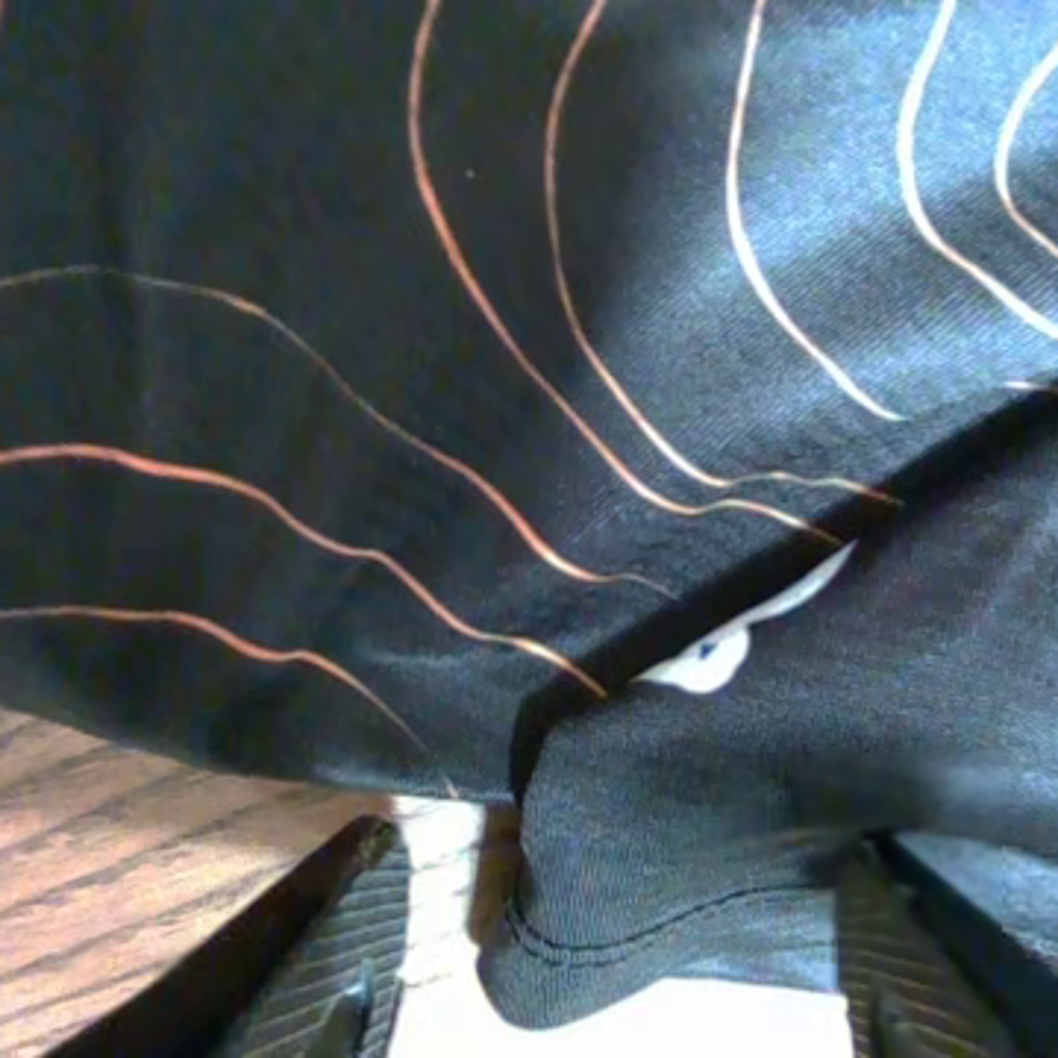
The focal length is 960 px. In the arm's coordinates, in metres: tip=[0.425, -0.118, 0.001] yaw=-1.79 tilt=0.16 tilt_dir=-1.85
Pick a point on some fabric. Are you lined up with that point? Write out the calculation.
Fabric: at (321, 357)
Where the gripper would land: (620, 869)
Error right in the image ≈ -0.022 m
Error up in the image ≈ 0.052 m
Image right, in the arm's axes = (cos(yaw), sin(yaw)) = (cos(-1.79), sin(-1.79)) = (-0.217, -0.976)
Image up, in the arm's axes = (-sin(yaw), cos(yaw)) = (0.976, -0.217)
Move = error right × image right + error up × image up = -0.022 × (-0.217, -0.976) + 0.052 × (0.976, -0.217) = (0.056, 0.010) m
New position = tip + move = (0.425, -0.118) + (0.056, 0.010) = (0.481, -0.108) m
Length of the move = √(0.056² + 0.010²) = 0.057 m
Lined up (within 0.02 m)? 0.057 ≥ 0.02, so no
